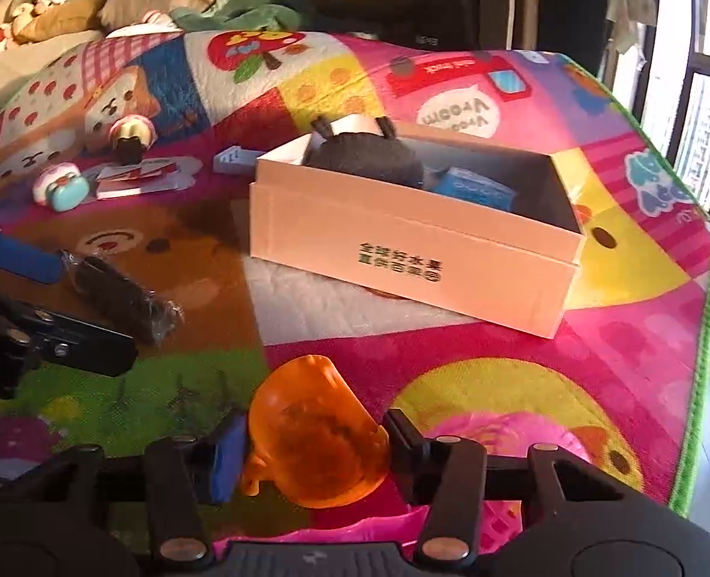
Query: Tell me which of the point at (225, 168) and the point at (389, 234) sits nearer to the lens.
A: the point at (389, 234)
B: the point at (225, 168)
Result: A
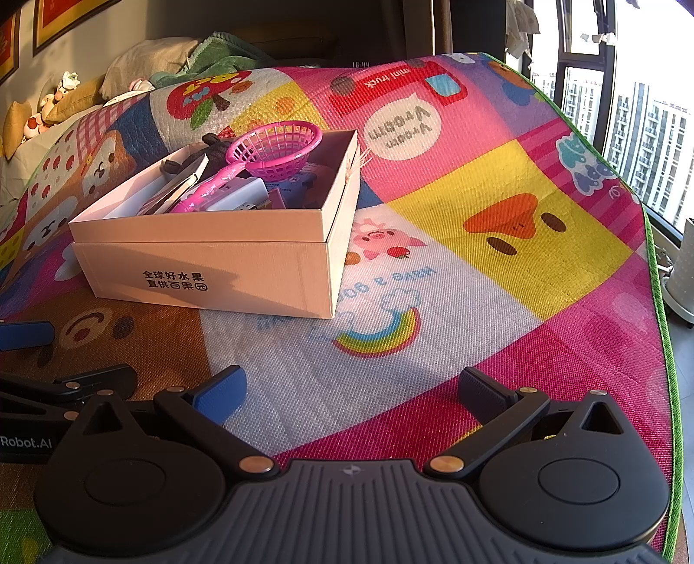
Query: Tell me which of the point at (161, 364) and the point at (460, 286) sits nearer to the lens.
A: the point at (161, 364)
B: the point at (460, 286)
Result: A
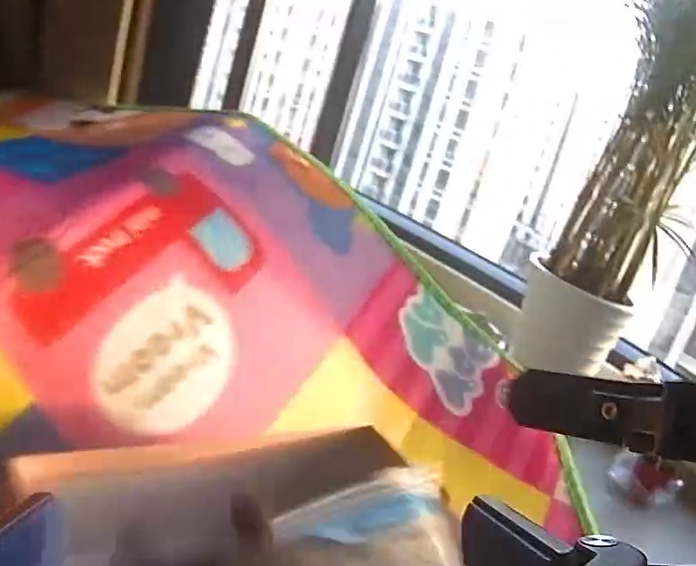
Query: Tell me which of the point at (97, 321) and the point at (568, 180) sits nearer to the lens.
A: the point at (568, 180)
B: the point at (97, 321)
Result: B
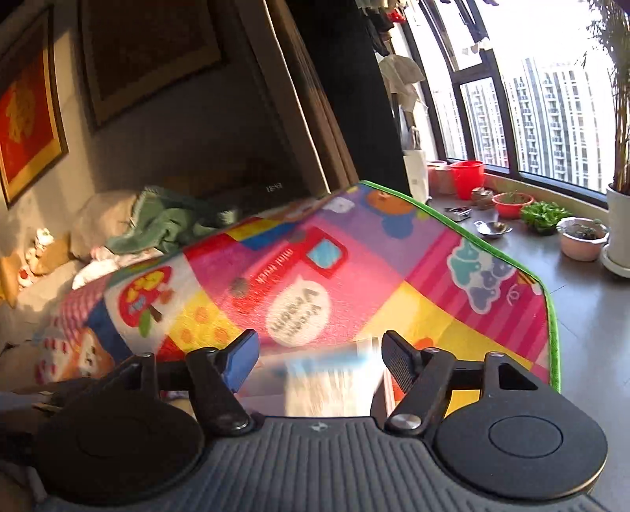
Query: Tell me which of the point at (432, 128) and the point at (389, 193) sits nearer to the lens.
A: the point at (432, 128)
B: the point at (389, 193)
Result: B
